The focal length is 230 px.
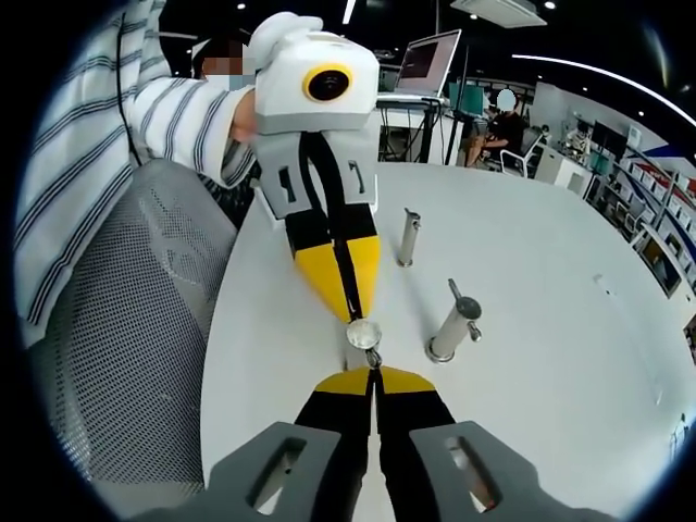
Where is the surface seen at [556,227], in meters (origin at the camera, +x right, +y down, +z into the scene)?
(0.421, -0.084, 0.367)

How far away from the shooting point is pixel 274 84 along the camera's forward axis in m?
0.088

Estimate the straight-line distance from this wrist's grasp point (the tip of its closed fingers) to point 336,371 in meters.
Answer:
0.052

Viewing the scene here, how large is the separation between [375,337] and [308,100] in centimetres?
13.7

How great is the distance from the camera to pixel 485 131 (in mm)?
1900

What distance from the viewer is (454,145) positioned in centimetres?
175.5

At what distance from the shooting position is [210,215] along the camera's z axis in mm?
252

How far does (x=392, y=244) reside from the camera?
0.931 ft

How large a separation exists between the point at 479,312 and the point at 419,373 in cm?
7.1

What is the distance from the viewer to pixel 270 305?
0.684ft

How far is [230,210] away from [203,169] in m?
0.147

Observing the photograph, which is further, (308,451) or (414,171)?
(414,171)

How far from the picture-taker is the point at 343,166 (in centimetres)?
13.8

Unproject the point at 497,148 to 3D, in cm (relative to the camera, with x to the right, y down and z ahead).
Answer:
(132.1, -115.9, 177.1)

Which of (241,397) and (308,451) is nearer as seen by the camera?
(308,451)

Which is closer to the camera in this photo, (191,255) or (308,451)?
(308,451)

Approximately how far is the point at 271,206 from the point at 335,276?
5.4 centimetres

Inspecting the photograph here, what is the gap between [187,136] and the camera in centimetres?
14.4

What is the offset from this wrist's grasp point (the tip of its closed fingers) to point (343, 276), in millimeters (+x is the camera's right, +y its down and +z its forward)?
(-15, -56, 7)

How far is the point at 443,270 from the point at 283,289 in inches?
6.94

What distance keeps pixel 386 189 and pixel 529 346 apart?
0.336 metres

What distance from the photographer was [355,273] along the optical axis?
12.8cm

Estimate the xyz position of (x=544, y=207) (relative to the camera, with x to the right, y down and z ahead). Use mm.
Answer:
(460, -150, 438)

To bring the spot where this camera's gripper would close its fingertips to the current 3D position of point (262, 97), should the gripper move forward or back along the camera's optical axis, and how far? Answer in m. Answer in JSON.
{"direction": "back", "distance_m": 0.030}

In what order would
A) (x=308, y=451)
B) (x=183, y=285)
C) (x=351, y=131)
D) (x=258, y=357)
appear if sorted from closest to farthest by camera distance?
(x=308, y=451), (x=351, y=131), (x=258, y=357), (x=183, y=285)

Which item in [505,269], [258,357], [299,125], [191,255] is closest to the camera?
[299,125]

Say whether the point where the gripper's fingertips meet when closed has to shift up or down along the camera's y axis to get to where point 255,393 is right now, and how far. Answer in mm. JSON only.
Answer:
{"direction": "down", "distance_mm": 37}
